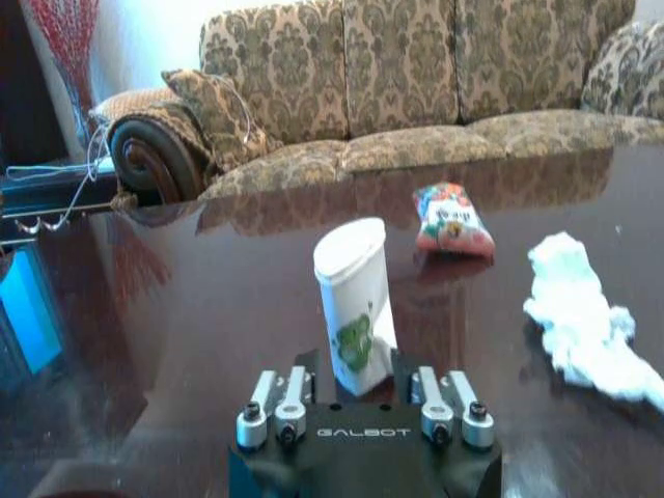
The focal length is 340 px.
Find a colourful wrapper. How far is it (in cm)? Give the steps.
Location: (452, 227)
Edges: (454, 184), (454, 251)
Size in pixels = 251 − 184 = 67 px
Physical size ≈ 8.1 cm
Depth = focal length × physical size / size in pixels = 340 × 8.1 / 67 = 41.1 cm
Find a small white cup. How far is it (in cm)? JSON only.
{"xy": [363, 358], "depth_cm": 25.0}
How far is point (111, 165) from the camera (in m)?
1.404
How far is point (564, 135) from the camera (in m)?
1.087
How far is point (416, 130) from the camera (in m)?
1.404
